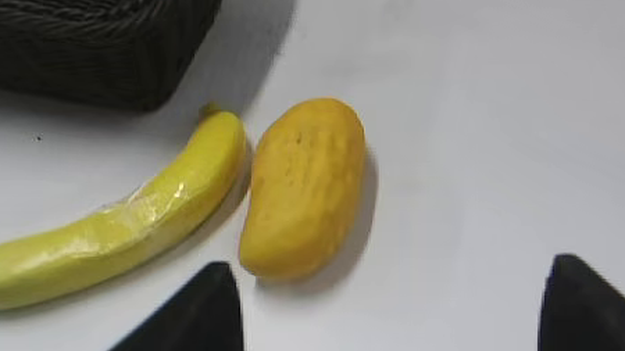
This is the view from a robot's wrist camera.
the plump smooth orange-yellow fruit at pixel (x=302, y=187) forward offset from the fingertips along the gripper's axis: 0.219 m
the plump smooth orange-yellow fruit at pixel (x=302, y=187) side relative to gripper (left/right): left
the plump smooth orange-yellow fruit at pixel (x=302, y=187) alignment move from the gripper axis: left by 0.044 m, then down by 0.079 m
